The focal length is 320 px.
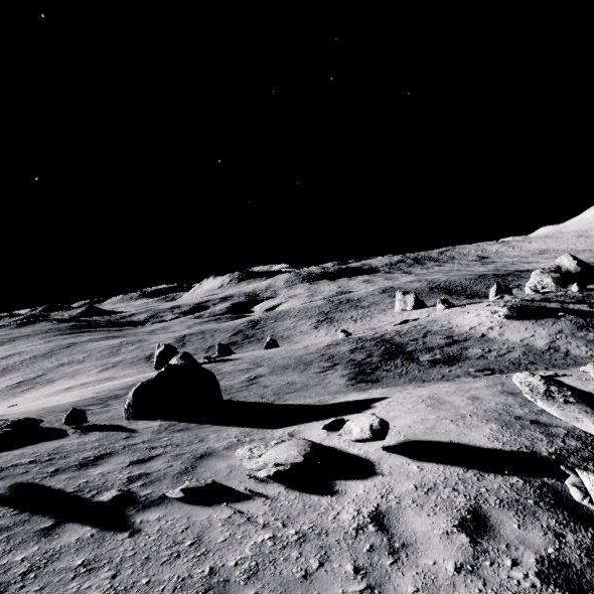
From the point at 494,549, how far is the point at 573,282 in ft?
243

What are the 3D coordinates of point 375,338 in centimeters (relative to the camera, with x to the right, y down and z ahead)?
(695, 381, 2929)

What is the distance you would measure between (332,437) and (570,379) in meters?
8.47

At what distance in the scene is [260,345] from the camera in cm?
6249

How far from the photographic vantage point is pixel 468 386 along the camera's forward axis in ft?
35.5

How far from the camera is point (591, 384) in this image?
9472 millimetres

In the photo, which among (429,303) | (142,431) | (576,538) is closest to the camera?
(576,538)

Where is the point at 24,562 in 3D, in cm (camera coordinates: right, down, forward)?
(-294, 286, 345)

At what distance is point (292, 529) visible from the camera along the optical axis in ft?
13.2

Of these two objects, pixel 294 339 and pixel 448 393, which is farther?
pixel 294 339

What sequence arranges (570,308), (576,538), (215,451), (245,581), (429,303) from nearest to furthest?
(245,581), (576,538), (215,451), (570,308), (429,303)

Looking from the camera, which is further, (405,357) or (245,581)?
(405,357)

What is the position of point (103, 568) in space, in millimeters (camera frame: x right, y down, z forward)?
(-2010, 2812, 3345)

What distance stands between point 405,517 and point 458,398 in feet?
19.6

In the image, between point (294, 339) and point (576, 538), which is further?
point (294, 339)

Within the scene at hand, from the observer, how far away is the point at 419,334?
95.7ft

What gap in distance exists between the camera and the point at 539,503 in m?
3.99

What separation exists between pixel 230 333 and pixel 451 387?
226ft

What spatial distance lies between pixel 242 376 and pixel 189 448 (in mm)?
11876

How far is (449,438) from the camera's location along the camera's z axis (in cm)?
624

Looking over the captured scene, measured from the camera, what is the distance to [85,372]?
57.8 metres

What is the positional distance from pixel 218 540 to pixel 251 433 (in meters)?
4.65

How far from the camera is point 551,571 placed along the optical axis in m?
3.02
